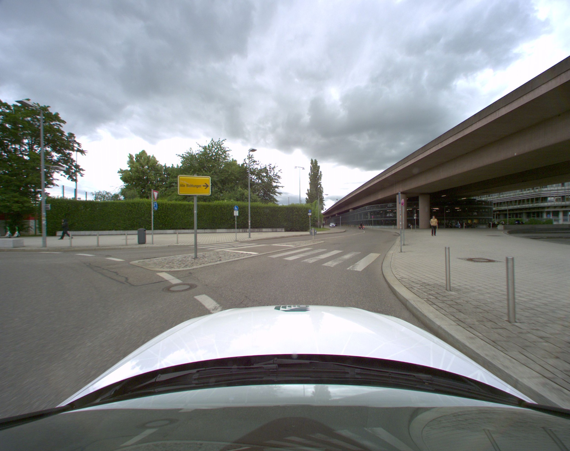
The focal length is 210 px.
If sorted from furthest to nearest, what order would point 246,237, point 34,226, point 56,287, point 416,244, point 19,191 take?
point 34,226 > point 19,191 > point 246,237 > point 416,244 > point 56,287

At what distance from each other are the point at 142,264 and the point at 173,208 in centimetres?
2044

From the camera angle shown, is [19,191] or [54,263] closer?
[54,263]

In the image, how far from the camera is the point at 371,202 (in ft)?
223

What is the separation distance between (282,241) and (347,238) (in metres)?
6.34

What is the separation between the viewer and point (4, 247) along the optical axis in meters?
13.1

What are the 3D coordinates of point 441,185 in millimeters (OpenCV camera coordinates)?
(26671, -6736, 37210)

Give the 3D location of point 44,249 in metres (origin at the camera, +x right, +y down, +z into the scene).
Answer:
(-14.02, 1.45, 12.22)

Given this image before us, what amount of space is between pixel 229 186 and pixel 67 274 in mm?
26982

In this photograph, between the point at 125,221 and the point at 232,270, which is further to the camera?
the point at 125,221

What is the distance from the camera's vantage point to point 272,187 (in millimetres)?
37311

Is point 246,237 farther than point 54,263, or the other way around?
point 246,237

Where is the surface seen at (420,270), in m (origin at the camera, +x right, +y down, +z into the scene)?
(3.94, 1.37, 6.39)

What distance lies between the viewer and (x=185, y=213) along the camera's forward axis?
26.0 m

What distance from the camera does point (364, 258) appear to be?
9.12m

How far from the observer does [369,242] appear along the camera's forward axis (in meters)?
16.0

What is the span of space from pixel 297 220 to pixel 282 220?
2.32 meters

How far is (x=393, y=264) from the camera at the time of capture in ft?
24.5

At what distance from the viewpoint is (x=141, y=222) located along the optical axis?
2484 cm

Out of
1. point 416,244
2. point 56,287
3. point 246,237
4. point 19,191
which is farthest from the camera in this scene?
point 19,191

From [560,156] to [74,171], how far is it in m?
53.3

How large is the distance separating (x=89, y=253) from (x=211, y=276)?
952 centimetres

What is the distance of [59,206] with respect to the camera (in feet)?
73.6
